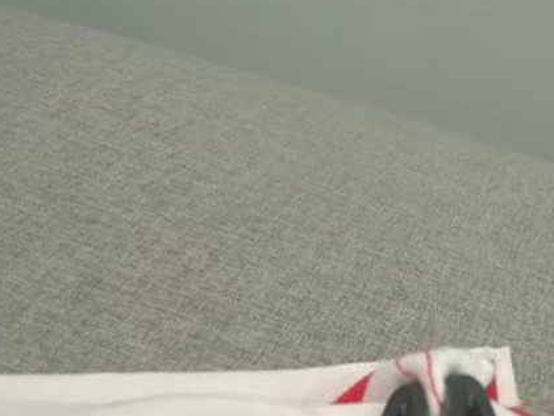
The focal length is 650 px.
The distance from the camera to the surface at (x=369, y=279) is 16.7 cm.
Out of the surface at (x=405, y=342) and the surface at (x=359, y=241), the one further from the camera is the surface at (x=359, y=241).
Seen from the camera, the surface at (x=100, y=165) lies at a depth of 21.3 cm.
